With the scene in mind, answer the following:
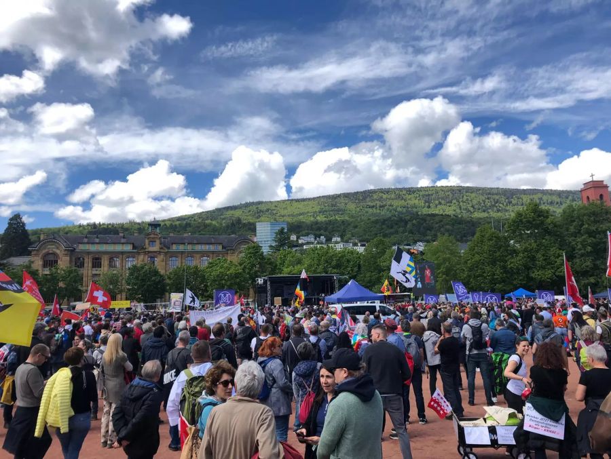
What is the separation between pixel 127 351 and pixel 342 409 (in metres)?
7.86

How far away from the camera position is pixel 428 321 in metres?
11.0

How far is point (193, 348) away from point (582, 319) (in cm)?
1109

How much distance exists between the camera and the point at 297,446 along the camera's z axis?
739 cm

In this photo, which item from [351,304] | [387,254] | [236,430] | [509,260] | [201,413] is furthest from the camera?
[387,254]

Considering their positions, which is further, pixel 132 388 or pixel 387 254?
pixel 387 254

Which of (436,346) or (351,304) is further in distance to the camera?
(351,304)

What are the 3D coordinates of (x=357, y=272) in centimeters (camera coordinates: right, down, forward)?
(898, 752, 7700)

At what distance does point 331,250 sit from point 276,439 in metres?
76.5

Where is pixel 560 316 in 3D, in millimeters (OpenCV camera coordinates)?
(8923, 3041, 15578)

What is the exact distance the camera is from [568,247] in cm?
4581

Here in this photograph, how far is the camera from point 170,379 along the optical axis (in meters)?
7.40

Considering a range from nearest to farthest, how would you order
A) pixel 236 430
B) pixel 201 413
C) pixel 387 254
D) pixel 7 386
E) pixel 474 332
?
pixel 236 430 → pixel 201 413 → pixel 7 386 → pixel 474 332 → pixel 387 254

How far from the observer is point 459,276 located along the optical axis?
52.7 metres

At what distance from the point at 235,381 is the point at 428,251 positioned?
69.0 meters

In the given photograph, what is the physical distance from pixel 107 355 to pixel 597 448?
22.1 ft

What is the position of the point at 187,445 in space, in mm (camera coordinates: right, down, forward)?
(-1142, 2100, 4316)

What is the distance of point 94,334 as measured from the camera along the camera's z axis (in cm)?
1491

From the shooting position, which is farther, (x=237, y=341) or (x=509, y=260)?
(x=509, y=260)

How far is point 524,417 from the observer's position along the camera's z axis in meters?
5.03

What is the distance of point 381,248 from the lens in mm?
73938

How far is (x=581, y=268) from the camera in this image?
43.5 metres

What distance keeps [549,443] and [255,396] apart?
11.3 feet
